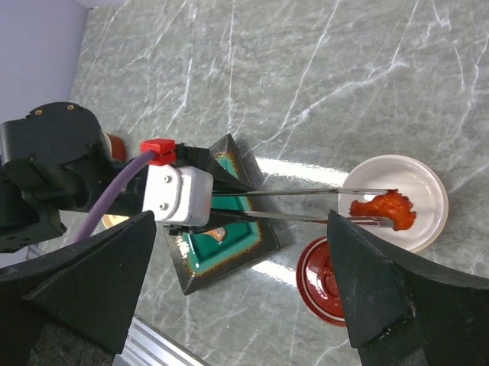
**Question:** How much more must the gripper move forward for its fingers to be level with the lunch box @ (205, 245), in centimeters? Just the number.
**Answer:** 16.5

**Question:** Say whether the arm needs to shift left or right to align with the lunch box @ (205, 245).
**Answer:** left

